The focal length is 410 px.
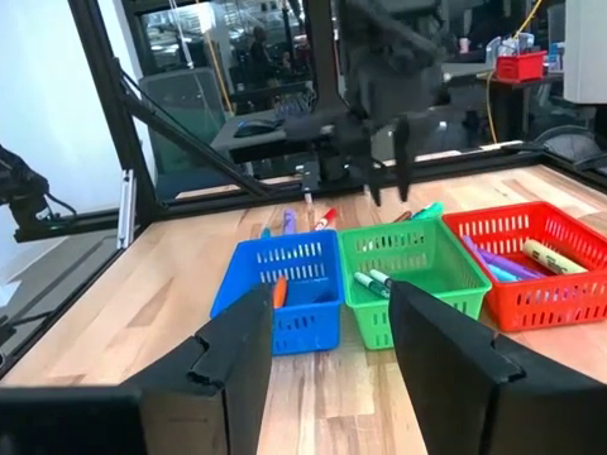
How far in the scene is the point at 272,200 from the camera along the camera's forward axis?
30.20 inches

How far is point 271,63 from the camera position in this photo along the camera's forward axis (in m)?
3.04

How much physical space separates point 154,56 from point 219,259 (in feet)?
9.90

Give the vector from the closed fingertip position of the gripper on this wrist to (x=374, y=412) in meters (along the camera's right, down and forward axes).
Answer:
(0.042, 0.111, 0.181)

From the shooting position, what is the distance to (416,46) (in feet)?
1.00

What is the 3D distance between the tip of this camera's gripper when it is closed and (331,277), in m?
0.36

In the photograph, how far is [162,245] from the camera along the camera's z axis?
0.67m

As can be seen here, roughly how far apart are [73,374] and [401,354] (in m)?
0.39

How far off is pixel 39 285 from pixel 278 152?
205.0cm

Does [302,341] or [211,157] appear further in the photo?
[211,157]

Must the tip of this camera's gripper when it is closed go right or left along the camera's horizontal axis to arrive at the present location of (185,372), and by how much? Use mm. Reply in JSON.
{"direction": "left", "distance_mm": 26}

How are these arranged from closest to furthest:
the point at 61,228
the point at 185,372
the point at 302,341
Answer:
1. the point at 185,372
2. the point at 302,341
3. the point at 61,228

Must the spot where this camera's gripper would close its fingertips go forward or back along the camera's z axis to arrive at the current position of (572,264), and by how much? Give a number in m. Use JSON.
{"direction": "forward", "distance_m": 0.246}

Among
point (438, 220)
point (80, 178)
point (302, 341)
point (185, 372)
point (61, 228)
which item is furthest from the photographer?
point (80, 178)

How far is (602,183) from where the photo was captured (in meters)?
0.57

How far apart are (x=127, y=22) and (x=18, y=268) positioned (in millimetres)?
1890

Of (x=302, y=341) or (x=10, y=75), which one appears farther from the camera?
(x=10, y=75)

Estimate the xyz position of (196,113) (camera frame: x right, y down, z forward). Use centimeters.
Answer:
(-73.7, -78.8, 283.3)

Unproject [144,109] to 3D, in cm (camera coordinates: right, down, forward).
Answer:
(-27.1, -20.2, 69.9)

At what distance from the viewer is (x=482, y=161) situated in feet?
2.43

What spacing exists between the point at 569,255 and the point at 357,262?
201mm

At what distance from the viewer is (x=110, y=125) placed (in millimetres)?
693

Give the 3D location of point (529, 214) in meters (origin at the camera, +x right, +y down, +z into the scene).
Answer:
(0.236, -0.014, 0.435)

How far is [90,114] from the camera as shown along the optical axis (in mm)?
3036

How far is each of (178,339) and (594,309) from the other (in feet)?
1.21

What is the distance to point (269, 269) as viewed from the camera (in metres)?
0.47

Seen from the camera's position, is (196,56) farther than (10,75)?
Yes
